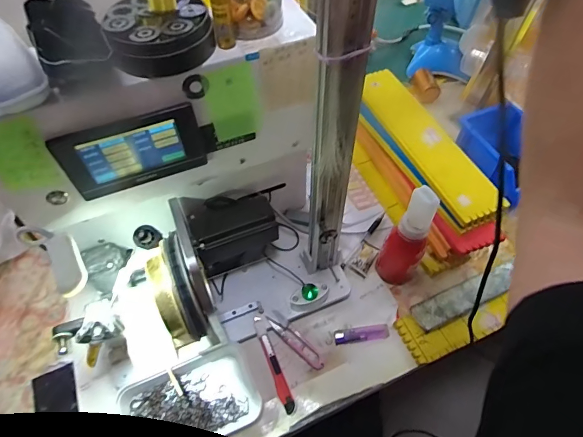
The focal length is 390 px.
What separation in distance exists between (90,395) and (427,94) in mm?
813

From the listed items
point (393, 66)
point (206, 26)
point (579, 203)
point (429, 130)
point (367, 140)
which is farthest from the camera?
point (393, 66)

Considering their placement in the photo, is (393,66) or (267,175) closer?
(267,175)

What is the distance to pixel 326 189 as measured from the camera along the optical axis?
44.9cm

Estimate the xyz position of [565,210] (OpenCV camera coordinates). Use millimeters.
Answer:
(163, -5, 232)

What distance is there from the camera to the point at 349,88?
0.336 meters

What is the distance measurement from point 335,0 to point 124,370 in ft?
1.770

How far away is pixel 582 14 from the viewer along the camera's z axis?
0.673ft

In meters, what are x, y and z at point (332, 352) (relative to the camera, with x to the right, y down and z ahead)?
(0.060, 0.195, 0.566)

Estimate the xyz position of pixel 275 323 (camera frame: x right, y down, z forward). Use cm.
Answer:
(-2.4, 15.7, 58.2)

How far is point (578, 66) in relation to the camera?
213 millimetres

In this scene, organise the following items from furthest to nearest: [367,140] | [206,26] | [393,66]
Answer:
[393,66] > [367,140] > [206,26]

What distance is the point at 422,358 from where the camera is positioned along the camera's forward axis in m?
0.545

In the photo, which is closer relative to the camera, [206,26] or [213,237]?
[206,26]

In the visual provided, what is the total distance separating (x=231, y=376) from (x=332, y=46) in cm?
45.6

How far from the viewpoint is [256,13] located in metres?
0.375

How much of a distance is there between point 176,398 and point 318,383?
0.200 meters

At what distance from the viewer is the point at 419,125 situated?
67.2 centimetres

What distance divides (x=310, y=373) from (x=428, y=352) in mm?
167

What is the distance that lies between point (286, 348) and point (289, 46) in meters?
0.404

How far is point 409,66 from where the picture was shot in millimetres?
885

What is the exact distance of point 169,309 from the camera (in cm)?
41.7

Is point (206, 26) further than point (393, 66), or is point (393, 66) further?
point (393, 66)
